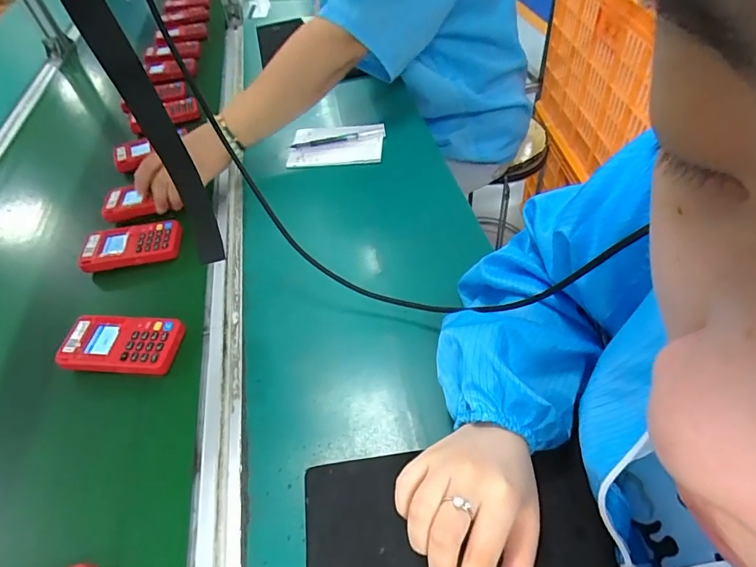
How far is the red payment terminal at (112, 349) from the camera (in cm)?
48.0
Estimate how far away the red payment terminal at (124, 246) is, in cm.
58.6
